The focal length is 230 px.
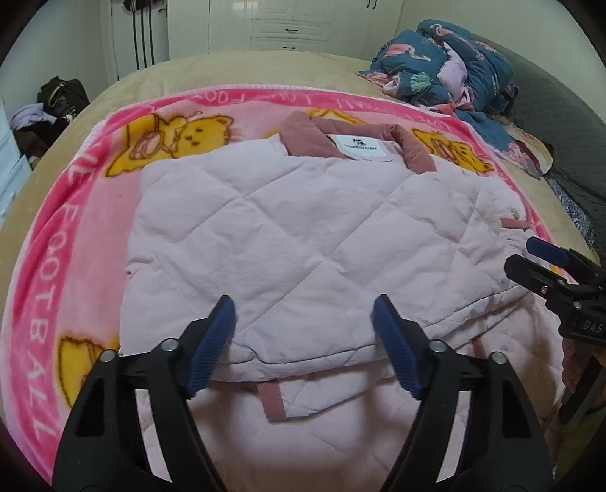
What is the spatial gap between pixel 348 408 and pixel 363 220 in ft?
0.42

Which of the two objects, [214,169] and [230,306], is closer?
[230,306]

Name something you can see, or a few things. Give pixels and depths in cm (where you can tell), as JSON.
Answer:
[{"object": "pink bear blanket", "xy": [76, 235]}, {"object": "pink quilted jacket", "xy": [303, 235], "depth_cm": 14.8}]

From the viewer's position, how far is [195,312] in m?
0.11

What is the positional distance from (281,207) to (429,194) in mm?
130

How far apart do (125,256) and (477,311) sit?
0.32m

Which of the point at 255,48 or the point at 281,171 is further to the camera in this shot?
the point at 255,48

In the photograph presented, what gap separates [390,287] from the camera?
129 mm

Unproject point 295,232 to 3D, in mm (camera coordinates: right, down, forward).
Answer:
(-5, -5, 149)

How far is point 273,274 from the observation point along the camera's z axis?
0.13 m

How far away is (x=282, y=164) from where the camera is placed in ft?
0.62

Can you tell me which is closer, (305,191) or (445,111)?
(305,191)

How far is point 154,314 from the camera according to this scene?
10.9cm

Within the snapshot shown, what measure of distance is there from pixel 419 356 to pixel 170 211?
170 mm

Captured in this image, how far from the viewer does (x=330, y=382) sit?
0.383 feet

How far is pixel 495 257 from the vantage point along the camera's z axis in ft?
0.51

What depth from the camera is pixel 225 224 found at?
146 mm

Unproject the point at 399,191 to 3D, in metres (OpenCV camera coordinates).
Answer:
(0.080, -0.041, 0.180)
